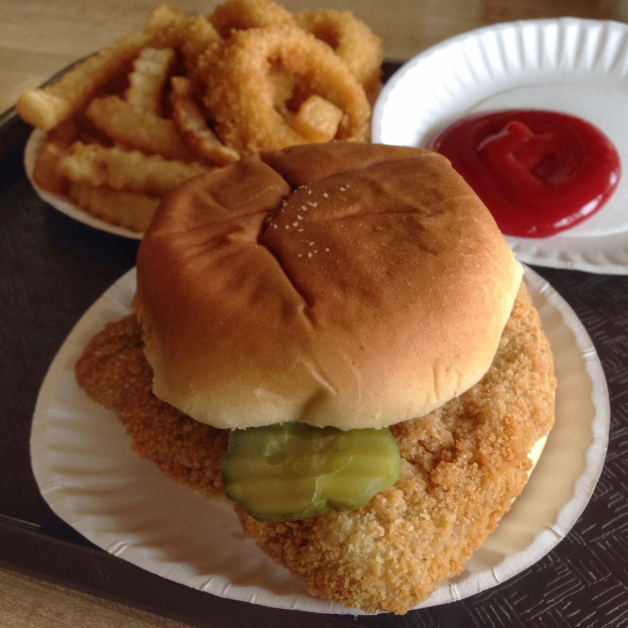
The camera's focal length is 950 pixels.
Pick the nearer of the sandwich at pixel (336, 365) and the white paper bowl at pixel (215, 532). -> The sandwich is nearer the lens.
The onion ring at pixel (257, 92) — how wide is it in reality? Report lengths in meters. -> 0.062 meters or so.
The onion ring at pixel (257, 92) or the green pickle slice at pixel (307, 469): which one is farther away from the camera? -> The onion ring, by depth.
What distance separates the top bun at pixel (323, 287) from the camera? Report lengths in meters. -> Somewhere near 0.235 meters.
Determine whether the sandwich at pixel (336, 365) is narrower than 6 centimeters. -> Nope
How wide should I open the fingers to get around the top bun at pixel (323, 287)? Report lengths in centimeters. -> It's about 9.7 centimeters across.
